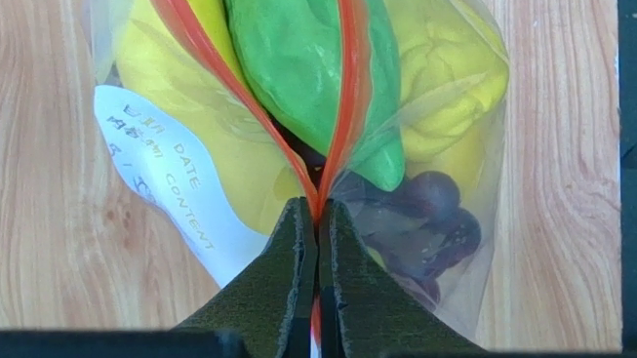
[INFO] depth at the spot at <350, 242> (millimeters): 119
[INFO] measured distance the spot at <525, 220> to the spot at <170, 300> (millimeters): 205
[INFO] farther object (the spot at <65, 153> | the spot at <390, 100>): spot at <65, 153>
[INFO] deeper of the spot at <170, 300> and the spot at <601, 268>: spot at <170, 300>
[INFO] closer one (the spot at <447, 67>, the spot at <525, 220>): spot at <447, 67>
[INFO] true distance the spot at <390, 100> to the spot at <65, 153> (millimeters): 264
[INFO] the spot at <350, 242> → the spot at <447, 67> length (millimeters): 91
